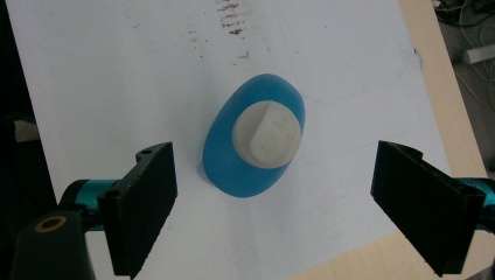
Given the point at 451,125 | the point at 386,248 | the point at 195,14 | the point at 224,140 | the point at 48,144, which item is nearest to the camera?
the point at 224,140

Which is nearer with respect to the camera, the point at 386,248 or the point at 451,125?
the point at 386,248

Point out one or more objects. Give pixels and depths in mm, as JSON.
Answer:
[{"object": "white table cover", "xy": [118, 88], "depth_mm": 285}]

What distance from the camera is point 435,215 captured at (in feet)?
0.235

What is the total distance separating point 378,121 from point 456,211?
1.053ft

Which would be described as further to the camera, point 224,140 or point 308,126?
point 308,126

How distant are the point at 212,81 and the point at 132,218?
10.10 inches

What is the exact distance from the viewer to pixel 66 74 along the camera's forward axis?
0.275 m

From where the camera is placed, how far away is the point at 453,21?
1.283m

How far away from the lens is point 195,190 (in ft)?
0.956

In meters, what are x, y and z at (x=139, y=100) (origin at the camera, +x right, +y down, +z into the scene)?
(-0.122, -0.044, 0.288)

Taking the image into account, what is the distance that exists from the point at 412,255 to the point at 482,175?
0.192 meters

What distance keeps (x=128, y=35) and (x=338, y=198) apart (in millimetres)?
326

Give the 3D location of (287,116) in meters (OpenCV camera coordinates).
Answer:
(0.018, -0.011, 0.115)

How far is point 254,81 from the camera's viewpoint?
154mm

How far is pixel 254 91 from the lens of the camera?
0.478ft

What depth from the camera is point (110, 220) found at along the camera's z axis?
64 millimetres

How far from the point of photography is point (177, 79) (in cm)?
30.0
